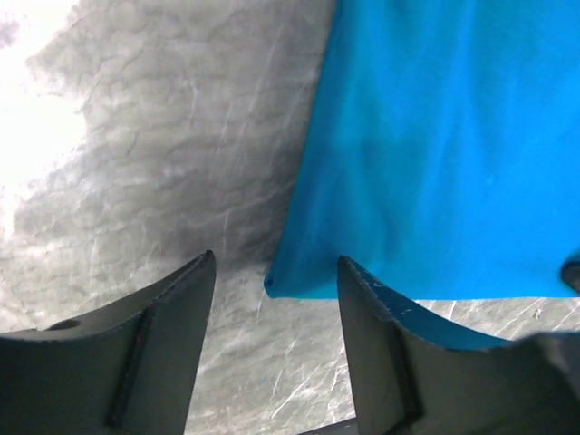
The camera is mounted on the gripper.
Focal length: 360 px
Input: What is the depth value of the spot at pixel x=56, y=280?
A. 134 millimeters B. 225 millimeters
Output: A.
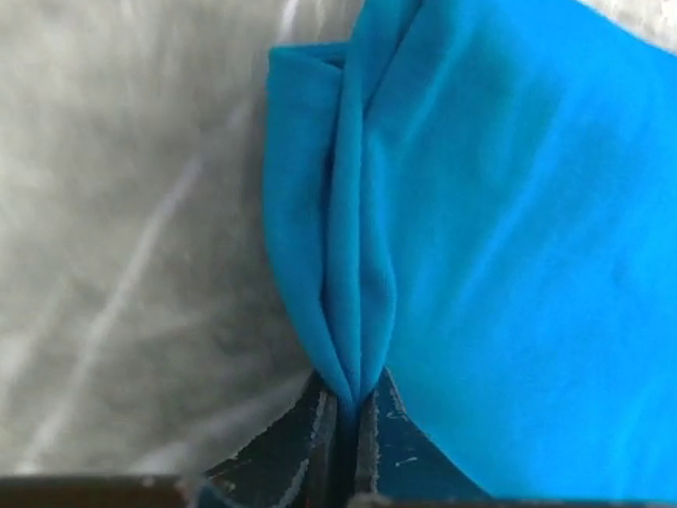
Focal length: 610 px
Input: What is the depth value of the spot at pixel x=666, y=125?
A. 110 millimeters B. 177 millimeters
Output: B.
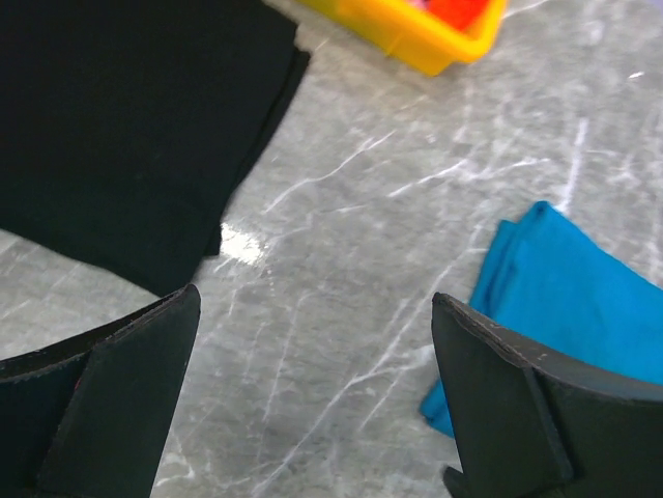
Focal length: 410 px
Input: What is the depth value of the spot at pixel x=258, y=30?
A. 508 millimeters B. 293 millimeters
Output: B.
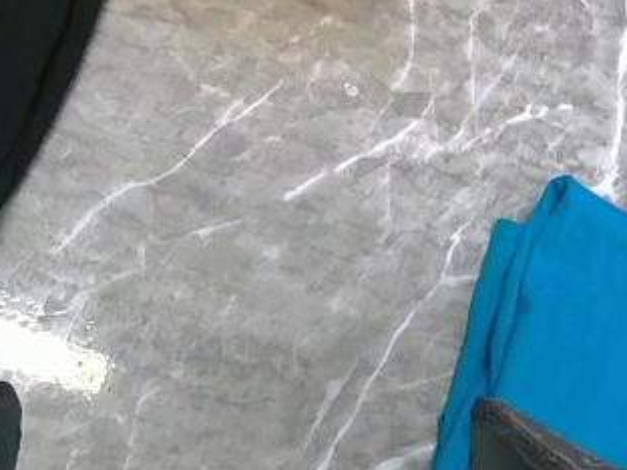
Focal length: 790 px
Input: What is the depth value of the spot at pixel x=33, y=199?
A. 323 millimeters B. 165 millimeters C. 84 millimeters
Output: A.
